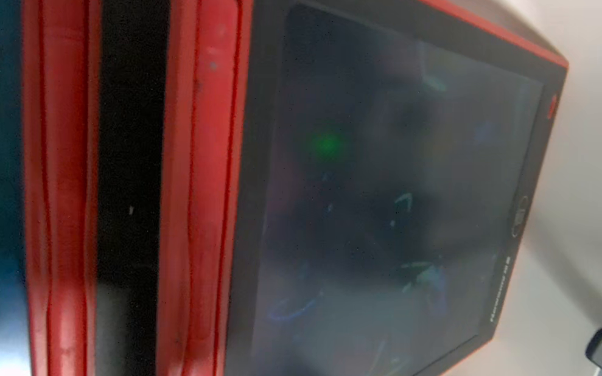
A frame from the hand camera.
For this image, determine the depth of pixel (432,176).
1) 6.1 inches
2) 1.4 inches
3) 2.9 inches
1
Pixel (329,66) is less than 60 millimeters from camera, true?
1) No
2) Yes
1
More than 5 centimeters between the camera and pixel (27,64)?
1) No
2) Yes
2
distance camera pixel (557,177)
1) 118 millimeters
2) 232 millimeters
2
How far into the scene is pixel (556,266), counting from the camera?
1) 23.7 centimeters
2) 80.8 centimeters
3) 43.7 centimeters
1
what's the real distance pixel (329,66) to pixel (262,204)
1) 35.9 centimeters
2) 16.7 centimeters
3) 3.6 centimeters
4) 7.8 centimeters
3
